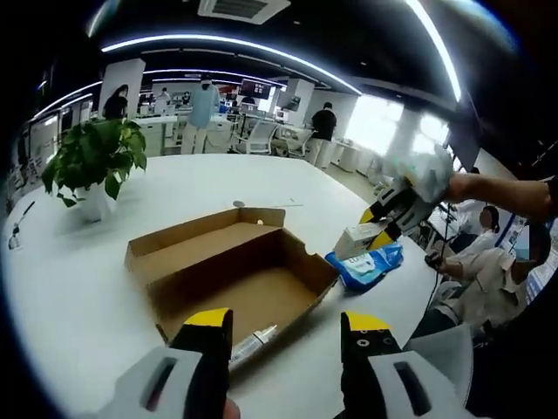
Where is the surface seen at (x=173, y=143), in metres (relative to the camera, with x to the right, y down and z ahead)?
(-1.843, -1.340, 2.320)

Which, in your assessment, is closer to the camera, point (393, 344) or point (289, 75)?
point (393, 344)

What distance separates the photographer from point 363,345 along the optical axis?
0.068 m

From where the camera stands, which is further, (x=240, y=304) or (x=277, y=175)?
(x=277, y=175)

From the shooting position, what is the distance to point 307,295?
355 millimetres

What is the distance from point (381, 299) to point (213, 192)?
62.0 centimetres

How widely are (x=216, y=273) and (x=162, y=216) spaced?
28.4 cm

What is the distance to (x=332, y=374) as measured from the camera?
0.229 m

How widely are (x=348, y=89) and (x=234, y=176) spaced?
17.766ft

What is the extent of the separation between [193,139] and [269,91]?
65.10 inches

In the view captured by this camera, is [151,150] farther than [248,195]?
Yes

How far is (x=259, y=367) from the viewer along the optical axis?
222 mm

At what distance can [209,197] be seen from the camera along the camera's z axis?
567 mm

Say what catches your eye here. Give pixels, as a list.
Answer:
- windows (384,122)
- white table (78,288)

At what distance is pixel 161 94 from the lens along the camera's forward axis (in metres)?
3.234

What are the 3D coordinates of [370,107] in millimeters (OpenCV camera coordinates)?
(2289, -3259, 3881)

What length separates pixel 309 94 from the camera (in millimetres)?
4785

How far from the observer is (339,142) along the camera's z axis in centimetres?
393.3
